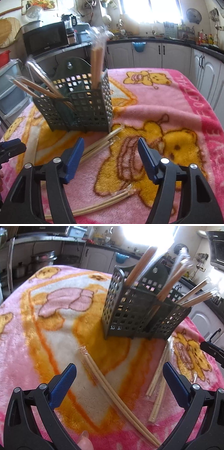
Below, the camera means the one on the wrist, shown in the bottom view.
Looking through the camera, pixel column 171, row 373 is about 87 millimetres away.
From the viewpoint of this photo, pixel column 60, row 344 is 166 millimetres away.
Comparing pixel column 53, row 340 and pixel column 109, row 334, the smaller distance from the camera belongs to pixel column 53, row 340.
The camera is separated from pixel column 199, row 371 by 216 millimetres.
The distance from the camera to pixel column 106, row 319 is 201 millimetres.
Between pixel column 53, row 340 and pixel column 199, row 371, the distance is 370 millimetres.
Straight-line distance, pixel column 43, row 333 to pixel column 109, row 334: 128 millimetres.
